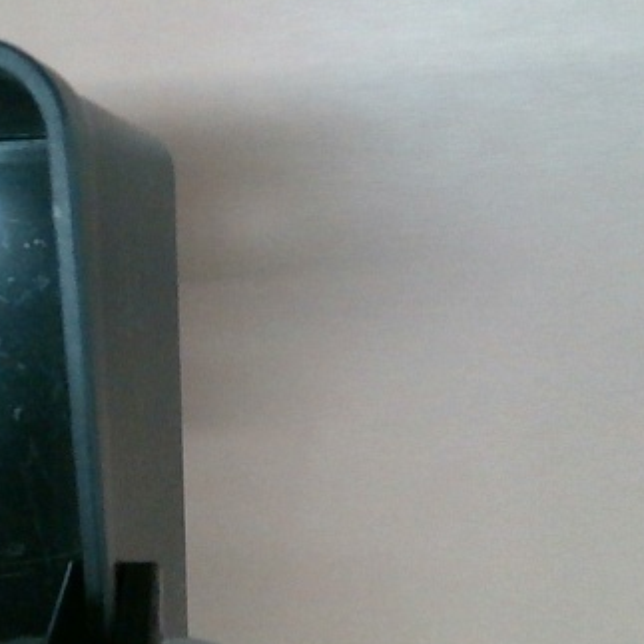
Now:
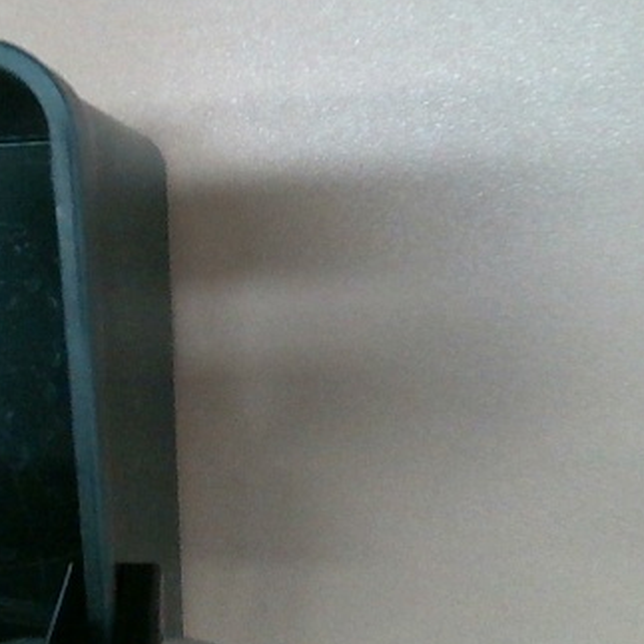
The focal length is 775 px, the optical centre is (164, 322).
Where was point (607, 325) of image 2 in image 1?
out of view
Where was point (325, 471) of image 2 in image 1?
out of view
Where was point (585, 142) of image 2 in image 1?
out of view
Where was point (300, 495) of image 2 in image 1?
out of view
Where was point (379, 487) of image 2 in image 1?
out of view
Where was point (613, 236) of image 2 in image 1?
out of view
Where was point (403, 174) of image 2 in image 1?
out of view
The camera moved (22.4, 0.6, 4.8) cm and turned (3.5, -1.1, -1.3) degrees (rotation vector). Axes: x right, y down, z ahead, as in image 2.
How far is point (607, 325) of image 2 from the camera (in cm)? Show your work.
In image 1: out of view, so can't triangulate
Estimated depth ≈ 19.7 cm
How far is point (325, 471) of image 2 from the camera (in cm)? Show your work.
In image 1: out of view, so can't triangulate
Estimated depth ≈ 22.2 cm
